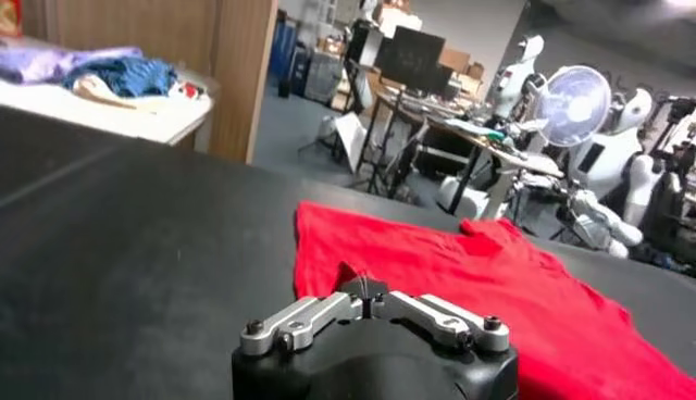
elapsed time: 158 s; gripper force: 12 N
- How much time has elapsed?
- The elapsed time is 158 s.
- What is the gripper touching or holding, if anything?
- Apparently a bit of red cloth
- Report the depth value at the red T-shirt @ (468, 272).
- 514 mm.
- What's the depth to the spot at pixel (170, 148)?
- 601 mm.
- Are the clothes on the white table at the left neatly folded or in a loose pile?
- In a loose pile
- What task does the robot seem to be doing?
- It seems to be handling or folding a garment on a dark table.
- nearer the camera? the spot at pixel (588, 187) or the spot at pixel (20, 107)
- The spot at pixel (20, 107).
